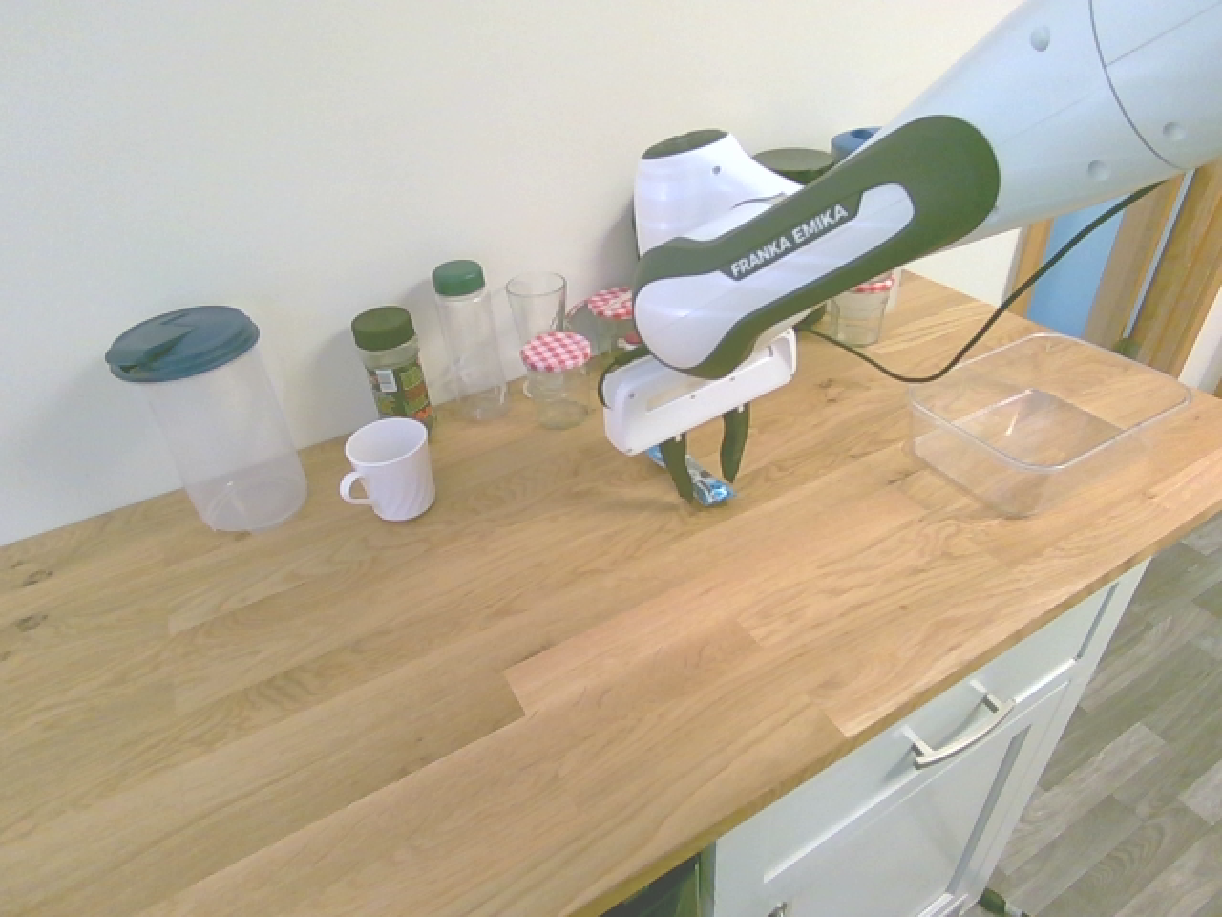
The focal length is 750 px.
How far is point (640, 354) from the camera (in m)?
0.643
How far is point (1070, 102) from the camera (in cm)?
32.6
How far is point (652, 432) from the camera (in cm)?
67.6
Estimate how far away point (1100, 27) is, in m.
0.311
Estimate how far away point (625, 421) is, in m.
0.654
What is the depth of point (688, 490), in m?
0.750
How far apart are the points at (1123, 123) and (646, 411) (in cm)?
40.2
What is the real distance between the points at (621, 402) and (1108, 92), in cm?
39.8
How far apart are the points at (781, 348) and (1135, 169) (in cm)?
37.4
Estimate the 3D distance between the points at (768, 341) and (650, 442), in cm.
19.7
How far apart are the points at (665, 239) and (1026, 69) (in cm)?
28.2
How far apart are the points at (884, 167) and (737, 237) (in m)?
0.095
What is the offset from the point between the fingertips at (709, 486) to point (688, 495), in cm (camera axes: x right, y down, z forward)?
-2.5, 0.9, -2.6
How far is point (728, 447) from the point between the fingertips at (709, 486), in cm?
4.5
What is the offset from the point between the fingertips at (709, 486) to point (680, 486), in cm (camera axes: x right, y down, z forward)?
-3.3, -0.1, -3.8
